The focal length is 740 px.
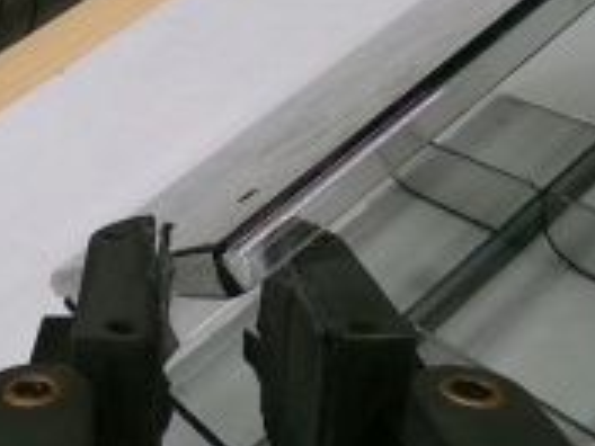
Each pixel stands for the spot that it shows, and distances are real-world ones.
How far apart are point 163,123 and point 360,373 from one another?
258 mm

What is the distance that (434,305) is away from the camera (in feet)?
0.708

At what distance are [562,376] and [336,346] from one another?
0.480 ft

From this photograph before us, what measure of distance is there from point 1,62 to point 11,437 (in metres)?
0.420

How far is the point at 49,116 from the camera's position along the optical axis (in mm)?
339

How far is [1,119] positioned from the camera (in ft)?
1.132

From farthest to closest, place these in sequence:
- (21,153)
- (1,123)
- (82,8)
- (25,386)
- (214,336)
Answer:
(82,8) → (1,123) → (21,153) → (214,336) → (25,386)

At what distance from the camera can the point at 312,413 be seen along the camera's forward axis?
0.080m

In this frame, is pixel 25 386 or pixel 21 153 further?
pixel 21 153

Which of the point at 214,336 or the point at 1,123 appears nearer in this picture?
the point at 214,336

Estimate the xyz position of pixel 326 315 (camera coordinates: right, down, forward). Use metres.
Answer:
(0.003, 0.010, 0.080)

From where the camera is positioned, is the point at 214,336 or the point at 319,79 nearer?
the point at 214,336

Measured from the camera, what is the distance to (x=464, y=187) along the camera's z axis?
24.8 centimetres

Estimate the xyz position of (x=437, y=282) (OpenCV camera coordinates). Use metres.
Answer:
(0.038, 0.017, 0.216)

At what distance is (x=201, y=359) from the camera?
0.223m

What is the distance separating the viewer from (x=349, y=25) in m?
0.351

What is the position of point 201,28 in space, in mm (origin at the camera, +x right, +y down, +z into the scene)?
(-49, -97, 372)

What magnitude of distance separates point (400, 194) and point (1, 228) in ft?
0.512

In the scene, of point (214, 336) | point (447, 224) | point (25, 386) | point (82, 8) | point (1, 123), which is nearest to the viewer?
point (25, 386)

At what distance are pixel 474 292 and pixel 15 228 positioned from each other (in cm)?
17.5

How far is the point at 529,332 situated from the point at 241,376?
0.081 meters

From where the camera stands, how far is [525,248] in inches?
9.08

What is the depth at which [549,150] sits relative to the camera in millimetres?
269
